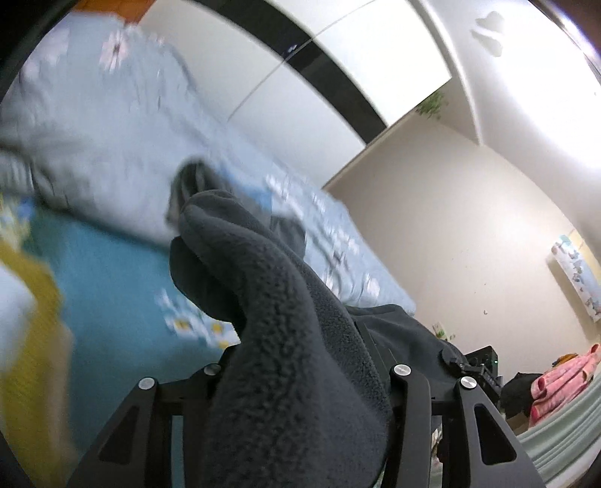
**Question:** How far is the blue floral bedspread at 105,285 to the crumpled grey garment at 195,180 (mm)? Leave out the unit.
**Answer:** 264

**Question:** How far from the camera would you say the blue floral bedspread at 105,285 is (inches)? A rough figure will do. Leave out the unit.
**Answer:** 10

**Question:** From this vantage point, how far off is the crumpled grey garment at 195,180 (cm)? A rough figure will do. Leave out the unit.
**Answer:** 40

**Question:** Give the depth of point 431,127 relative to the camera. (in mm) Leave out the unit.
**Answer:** 2504

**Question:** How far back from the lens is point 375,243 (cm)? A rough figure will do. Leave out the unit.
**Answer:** 269

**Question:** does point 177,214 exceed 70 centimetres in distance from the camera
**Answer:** No.

